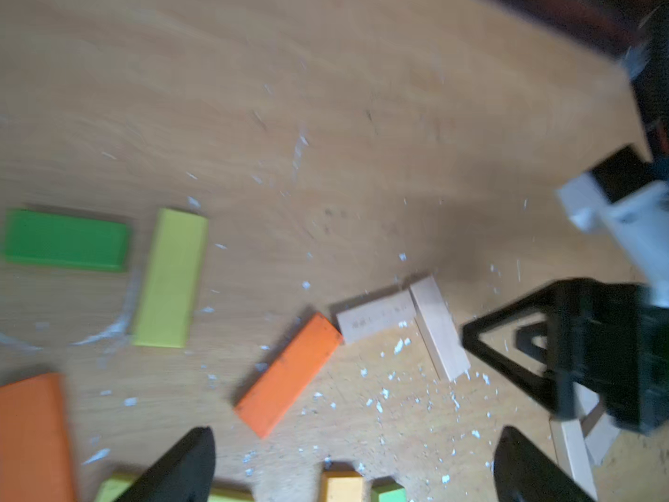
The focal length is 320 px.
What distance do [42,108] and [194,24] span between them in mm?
143

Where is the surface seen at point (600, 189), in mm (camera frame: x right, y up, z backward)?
(155, 33, -179)

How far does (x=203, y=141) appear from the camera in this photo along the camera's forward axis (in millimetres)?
275

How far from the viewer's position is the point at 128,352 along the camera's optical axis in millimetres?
215

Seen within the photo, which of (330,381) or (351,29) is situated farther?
(351,29)

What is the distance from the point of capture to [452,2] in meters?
0.475

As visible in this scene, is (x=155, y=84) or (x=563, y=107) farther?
(x=563, y=107)

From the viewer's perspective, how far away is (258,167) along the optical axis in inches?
11.29

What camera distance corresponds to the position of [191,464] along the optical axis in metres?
0.082

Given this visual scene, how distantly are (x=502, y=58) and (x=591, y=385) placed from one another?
0.496 metres

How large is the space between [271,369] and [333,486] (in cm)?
9.1

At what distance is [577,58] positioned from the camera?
58.8cm

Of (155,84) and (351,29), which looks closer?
(155,84)

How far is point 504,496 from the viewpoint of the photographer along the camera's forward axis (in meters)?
0.085

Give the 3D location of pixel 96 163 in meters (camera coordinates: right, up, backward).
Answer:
(-0.173, 0.059, -0.240)

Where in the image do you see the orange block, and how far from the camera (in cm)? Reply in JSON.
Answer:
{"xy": [288, 372], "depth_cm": 23.5}

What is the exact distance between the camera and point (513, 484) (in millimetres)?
80

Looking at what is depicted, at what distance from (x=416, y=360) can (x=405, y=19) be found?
15.76 inches
